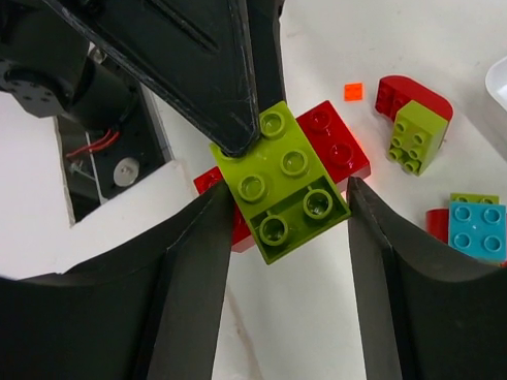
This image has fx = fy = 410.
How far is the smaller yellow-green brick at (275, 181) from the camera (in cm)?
13.5
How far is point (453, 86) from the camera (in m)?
0.334
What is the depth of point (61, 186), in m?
0.426
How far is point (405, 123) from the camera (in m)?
0.291
